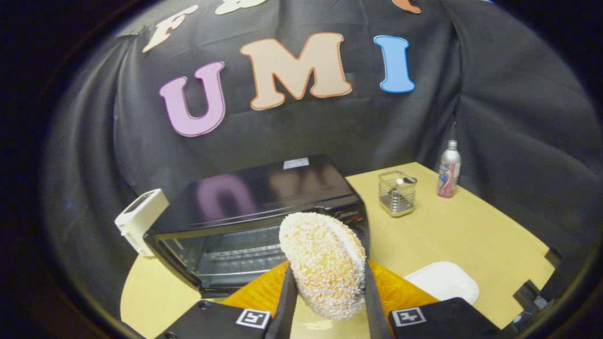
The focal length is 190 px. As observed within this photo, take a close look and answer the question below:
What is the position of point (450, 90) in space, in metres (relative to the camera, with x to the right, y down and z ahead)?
(0.640, -0.447, 0.606)

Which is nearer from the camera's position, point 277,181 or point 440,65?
point 277,181

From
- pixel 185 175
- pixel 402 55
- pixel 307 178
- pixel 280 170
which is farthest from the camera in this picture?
pixel 185 175

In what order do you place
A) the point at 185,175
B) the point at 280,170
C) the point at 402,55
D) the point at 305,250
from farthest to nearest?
the point at 185,175 > the point at 402,55 > the point at 280,170 > the point at 305,250

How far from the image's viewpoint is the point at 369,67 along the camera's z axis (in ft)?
1.863

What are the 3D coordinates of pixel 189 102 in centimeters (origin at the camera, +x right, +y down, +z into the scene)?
(-42.5, -29.3, 58.5)

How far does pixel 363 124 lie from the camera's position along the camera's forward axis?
2.173ft

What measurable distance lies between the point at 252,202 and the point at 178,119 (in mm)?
616

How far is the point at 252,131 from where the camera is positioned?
0.647m

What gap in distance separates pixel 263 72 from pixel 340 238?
25.00 inches

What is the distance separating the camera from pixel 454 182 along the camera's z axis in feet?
1.384

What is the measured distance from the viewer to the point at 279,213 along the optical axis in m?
0.203

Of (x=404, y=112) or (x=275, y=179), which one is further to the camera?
(x=404, y=112)

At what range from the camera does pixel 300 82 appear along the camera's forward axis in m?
0.585

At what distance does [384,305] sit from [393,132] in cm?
73.7

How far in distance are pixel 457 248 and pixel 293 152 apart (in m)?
0.604

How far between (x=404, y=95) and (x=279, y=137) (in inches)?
20.05

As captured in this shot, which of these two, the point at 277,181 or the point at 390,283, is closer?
the point at 390,283

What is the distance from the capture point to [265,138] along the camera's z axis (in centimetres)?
66.2

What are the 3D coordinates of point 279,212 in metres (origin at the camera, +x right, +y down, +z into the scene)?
(-0.025, 0.053, 0.205)

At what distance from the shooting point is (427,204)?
17.31 inches

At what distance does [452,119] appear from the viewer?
2.269 feet

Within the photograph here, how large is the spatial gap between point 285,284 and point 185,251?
27.4cm
